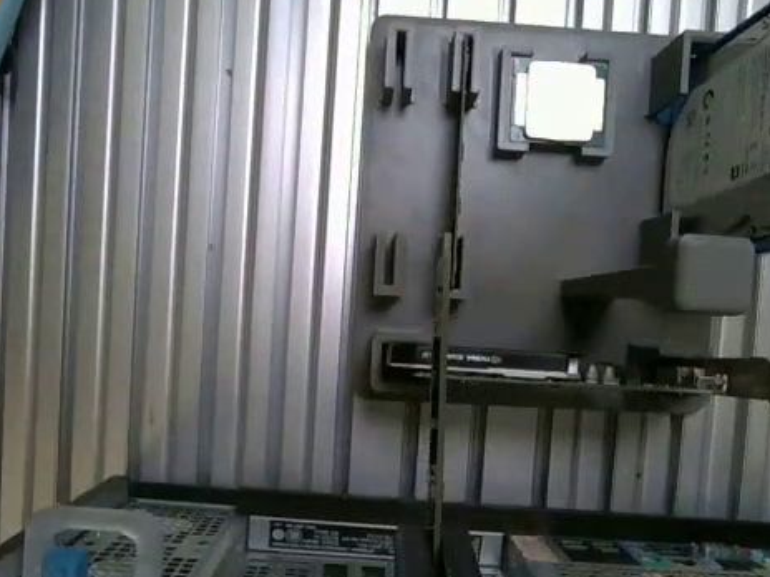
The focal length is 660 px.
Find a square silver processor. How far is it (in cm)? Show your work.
Position in the image: (561, 96)
Opposite edges: (515, 99), (605, 104)
Size in the image = √((605 − 515)² + (104 − 99)²) = 90 px
True size ≈ 5.0 cm
Depth = focal length × true size ÷ size in the image = 660 × 5.0 ÷ 90 = 36.7 cm
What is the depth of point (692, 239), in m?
0.237
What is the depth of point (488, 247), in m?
0.371
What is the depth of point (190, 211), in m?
0.370
